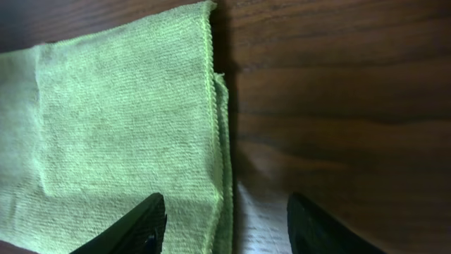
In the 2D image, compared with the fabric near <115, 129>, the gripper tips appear lower.
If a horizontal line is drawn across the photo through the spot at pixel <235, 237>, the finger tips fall above it.
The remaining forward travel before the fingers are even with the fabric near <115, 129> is 6.4 centimetres.
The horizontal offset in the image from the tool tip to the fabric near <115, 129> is 7.2 centimetres left.
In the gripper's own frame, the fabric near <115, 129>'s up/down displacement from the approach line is 0.6 centimetres up.
